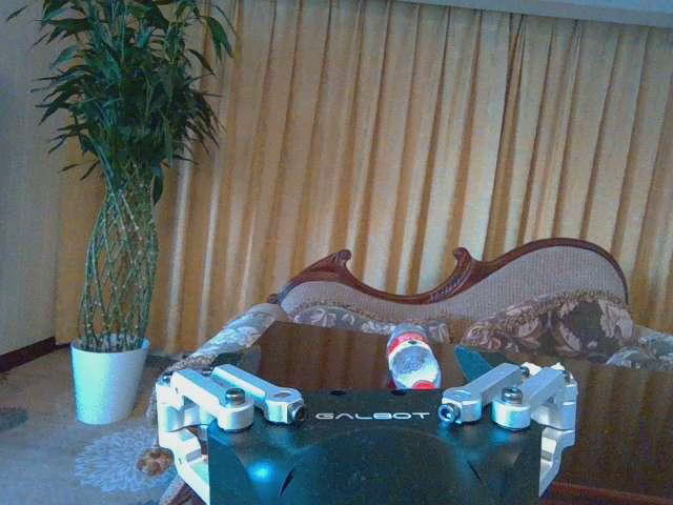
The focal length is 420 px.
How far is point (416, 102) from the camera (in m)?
2.461
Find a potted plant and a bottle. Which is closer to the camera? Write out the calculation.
Potted plant: pixel (127, 71), depth ≈ 171.7 cm
Bottle: pixel (412, 363), depth ≈ 55.1 cm
Depths: 55.1 < 171.7
Closer: bottle
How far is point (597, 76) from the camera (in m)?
2.443
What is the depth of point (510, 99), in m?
2.452
